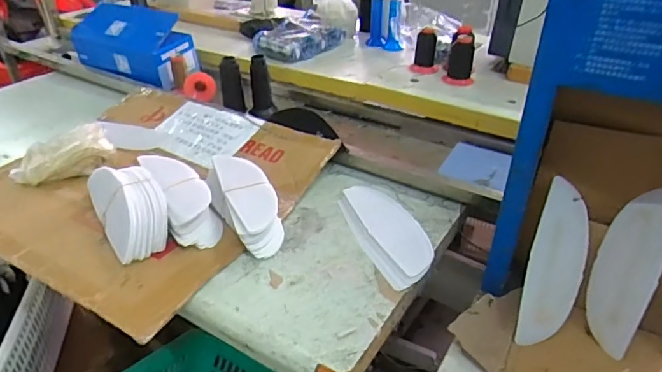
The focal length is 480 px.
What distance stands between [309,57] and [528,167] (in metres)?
0.776

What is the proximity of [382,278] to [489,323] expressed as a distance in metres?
0.155

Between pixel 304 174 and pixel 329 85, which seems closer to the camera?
pixel 304 174

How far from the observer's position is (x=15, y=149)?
0.993 metres

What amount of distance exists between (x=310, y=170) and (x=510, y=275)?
14.80 inches

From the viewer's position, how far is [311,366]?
0.553 m

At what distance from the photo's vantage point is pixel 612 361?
2.012 ft

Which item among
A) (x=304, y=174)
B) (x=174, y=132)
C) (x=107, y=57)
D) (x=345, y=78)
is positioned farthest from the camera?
(x=107, y=57)

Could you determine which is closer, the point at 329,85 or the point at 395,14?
the point at 329,85

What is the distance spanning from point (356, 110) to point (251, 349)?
2.110 feet

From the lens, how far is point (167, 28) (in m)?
1.171

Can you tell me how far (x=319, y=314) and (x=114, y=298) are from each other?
268 mm

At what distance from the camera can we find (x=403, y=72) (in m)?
1.161

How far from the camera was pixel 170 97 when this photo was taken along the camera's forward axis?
3.615 ft

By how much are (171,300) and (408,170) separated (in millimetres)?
463

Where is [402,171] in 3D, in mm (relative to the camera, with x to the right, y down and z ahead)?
(131, -26, 883)

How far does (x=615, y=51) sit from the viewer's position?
50.2 cm

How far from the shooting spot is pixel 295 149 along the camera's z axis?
0.914 metres

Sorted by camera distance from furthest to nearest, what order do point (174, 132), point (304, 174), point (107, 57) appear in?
point (107, 57)
point (174, 132)
point (304, 174)

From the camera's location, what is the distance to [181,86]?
1158 millimetres

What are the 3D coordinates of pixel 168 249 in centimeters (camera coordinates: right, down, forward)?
(-23.6, 9.2, 70.1)

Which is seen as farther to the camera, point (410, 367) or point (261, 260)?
point (410, 367)

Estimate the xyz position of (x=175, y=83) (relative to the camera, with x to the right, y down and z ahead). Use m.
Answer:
(-0.382, -0.251, 1.189)
